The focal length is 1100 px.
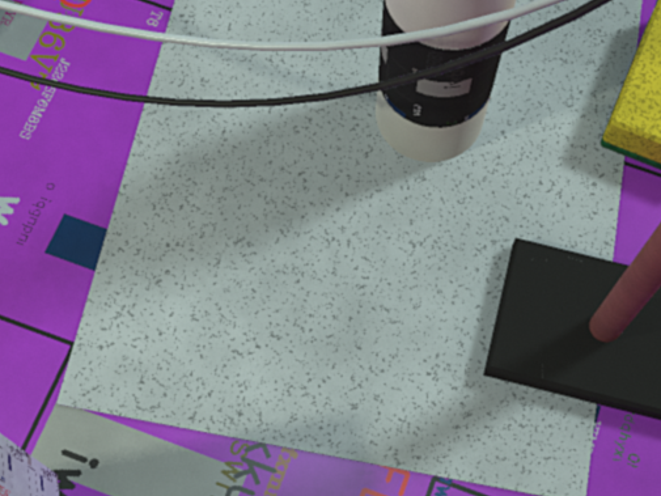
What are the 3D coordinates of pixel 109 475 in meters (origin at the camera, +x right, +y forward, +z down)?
(-0.107, 0.536, 0.110)

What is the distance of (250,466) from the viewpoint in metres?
0.538

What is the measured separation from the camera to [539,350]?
543 millimetres

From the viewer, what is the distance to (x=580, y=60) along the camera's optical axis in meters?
0.619

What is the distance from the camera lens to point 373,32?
626mm

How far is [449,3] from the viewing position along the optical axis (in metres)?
0.461

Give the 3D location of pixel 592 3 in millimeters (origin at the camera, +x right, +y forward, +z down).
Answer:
(75, 311, -70)

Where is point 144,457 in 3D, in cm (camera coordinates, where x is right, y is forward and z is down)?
(-9.1, 54.0, 10.2)

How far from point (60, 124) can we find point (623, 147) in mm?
306

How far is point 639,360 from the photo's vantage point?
54.0 cm

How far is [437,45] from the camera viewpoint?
0.487 m

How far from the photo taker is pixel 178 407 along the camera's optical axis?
0.547 m

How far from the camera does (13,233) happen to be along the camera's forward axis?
0.583 m
